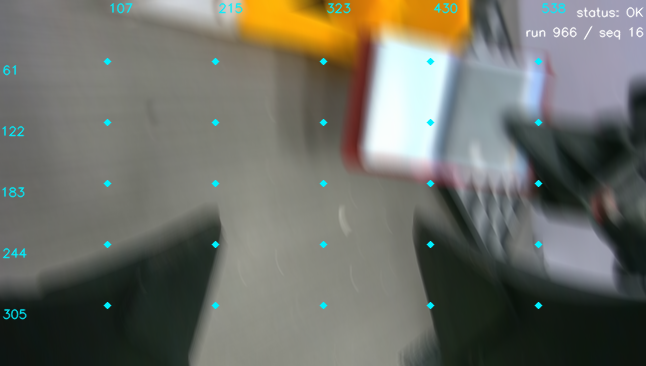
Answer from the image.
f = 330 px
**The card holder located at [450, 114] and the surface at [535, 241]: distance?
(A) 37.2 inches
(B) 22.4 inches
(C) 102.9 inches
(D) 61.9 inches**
B

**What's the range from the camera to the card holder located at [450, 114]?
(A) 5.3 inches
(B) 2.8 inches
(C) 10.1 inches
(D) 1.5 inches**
C

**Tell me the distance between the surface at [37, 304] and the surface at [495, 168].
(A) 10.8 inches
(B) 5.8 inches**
A

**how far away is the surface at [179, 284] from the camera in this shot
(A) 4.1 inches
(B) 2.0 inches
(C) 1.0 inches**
A

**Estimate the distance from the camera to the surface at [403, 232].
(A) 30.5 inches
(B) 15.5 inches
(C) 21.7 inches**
B

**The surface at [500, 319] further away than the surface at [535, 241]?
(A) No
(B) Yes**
A

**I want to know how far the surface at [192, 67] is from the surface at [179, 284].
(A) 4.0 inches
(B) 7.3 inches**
B

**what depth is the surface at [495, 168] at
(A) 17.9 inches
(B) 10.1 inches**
B

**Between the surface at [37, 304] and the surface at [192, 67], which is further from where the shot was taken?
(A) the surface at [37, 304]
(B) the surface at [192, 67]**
B

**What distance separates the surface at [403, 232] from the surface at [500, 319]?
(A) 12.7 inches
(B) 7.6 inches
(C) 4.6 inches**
A

